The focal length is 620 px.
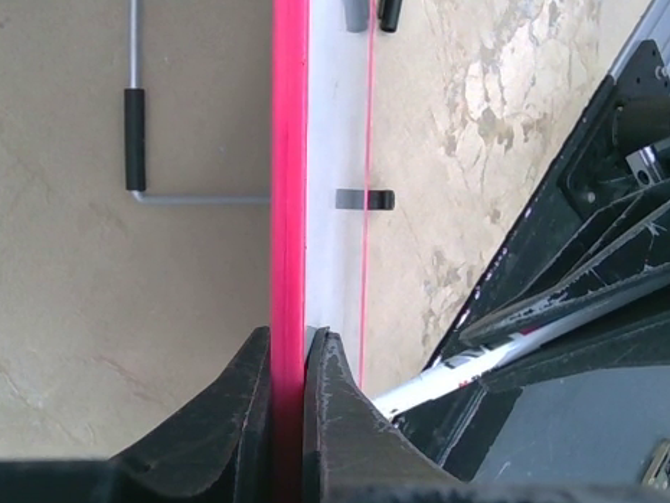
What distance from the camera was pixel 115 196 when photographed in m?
0.322

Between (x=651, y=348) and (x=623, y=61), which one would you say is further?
(x=623, y=61)

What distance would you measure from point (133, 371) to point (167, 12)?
19.5 cm

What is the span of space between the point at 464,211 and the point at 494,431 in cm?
20.1

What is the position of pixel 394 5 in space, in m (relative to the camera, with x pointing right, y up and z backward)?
(0.040, 0.167, -0.415)

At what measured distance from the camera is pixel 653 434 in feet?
2.439

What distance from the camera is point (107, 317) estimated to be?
0.327 meters

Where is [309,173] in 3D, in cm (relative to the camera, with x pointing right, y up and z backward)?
(-0.5, 1.4, -11.0)

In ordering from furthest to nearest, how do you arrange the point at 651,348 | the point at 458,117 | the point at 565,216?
the point at 565,216
the point at 458,117
the point at 651,348

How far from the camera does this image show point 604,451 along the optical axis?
676mm

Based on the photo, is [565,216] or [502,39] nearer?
[502,39]

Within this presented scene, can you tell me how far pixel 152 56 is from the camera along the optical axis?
0.325 m

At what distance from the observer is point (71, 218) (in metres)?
0.310

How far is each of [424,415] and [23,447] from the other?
0.292 metres

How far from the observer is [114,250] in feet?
1.069

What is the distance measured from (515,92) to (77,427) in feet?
1.349

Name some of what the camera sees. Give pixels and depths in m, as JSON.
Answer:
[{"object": "black sleeve", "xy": [136, 136], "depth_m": 0.321}]

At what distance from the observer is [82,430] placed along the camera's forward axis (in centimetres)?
32.7
